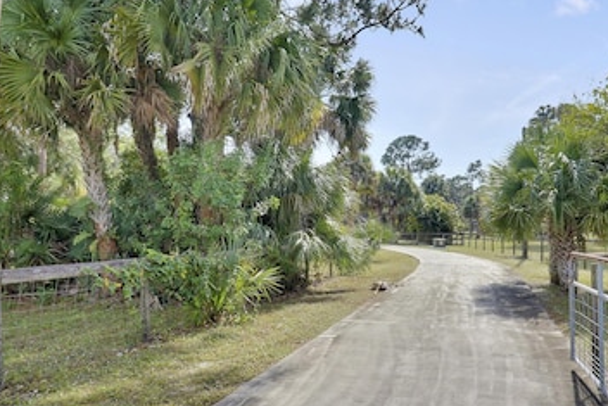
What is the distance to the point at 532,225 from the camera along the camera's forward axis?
10.5 meters

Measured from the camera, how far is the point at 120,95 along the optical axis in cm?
753

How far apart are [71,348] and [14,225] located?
214 inches

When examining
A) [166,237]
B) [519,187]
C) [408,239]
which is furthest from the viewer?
[408,239]

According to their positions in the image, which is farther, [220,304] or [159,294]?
[159,294]

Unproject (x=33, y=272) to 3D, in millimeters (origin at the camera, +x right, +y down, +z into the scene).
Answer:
(-2553, 677, 5316)

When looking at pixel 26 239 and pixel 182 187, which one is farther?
pixel 26 239

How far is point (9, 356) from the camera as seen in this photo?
646 centimetres

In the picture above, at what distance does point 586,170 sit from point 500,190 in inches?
71.2

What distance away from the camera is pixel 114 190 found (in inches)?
390

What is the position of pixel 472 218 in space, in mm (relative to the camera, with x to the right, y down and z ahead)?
(17528, 1635, 51901)

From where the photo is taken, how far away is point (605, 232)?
9929mm

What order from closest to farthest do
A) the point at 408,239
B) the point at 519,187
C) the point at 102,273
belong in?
1. the point at 102,273
2. the point at 519,187
3. the point at 408,239

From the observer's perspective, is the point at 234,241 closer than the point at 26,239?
Yes

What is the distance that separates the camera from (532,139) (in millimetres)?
11565

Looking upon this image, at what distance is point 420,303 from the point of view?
9346mm

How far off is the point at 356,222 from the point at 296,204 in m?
3.50

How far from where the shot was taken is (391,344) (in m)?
6.12

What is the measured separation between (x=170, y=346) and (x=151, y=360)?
2.04ft

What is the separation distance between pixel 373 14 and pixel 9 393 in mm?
11689

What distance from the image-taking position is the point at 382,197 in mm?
44270

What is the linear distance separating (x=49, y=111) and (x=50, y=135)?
2.57 feet

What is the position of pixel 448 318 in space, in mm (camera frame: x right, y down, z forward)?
(2244, 1795, 7733)
